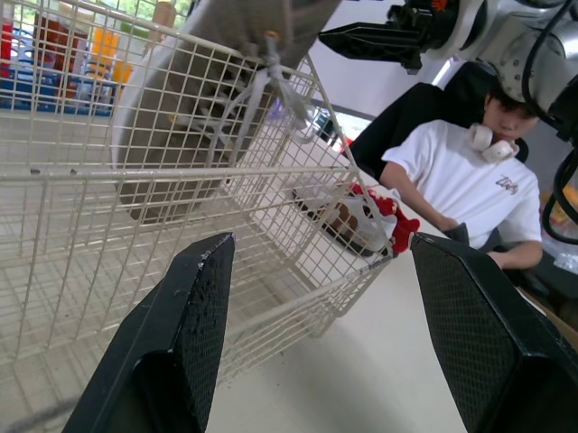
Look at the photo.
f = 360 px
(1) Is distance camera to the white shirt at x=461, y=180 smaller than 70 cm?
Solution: no
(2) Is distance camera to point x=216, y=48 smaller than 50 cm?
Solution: yes
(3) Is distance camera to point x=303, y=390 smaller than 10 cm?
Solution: no
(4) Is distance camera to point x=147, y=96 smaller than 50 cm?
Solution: yes
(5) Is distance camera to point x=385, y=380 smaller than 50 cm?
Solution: yes
